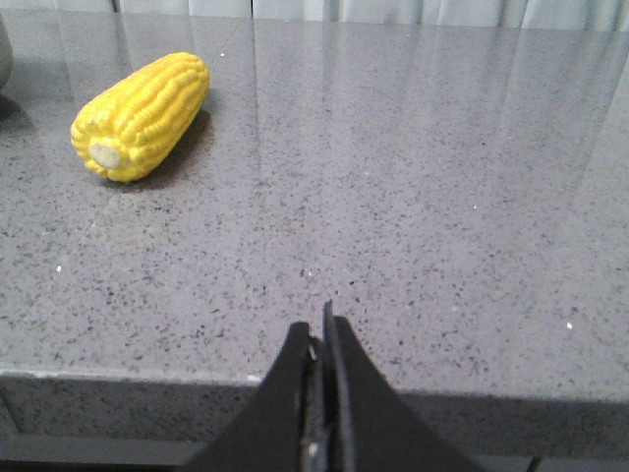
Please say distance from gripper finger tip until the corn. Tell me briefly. My estimate: 202 mm.
